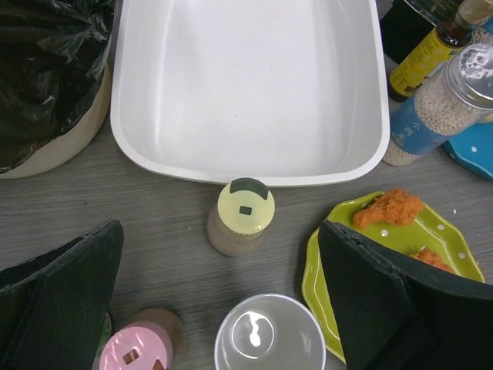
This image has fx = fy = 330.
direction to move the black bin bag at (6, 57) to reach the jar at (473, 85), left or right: right
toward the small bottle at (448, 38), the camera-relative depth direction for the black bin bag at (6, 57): farther
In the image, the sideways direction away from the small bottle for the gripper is left.
